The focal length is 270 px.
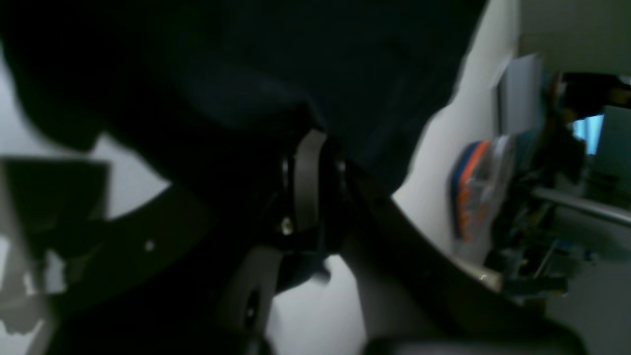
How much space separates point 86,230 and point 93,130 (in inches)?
2.04

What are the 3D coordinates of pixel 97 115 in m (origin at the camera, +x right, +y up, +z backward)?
(-0.102, 0.029, -0.125)

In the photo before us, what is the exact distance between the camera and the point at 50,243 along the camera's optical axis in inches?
5.27

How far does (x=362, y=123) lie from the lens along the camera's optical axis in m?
0.247

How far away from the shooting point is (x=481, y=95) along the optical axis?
50.1cm

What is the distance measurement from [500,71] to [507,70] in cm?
2.1

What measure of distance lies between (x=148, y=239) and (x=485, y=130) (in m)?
0.620

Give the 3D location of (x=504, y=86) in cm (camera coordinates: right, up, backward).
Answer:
(39.4, 19.2, -56.4)

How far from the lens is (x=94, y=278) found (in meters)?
0.146

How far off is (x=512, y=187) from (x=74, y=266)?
3.558 feet

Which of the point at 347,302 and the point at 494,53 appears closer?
the point at 347,302

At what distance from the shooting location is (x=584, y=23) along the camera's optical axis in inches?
19.97

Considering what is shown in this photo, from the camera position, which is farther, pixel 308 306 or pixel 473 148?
pixel 473 148

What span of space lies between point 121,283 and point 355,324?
0.308 m

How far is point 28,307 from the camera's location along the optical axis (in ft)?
0.436

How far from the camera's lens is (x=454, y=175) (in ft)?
1.616

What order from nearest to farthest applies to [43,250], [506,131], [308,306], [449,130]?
[43,250] → [308,306] → [449,130] → [506,131]

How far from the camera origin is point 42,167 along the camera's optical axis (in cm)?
12.2

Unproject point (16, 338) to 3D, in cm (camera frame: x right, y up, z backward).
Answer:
(-15.1, -8.1, -13.2)

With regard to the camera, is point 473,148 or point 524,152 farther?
point 524,152

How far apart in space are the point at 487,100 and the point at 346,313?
0.479 metres

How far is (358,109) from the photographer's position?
24.0 cm

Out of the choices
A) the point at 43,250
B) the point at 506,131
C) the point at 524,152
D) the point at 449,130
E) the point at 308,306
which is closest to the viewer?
the point at 43,250
